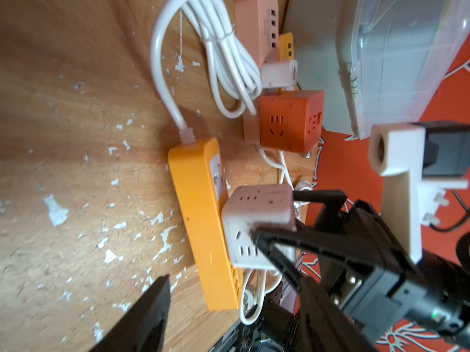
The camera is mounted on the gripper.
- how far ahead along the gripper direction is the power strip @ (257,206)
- 73 mm.
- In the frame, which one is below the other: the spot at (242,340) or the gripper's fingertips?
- The spot at (242,340).
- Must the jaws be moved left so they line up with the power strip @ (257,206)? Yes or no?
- No.
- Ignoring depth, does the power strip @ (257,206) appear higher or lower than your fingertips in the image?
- Higher.
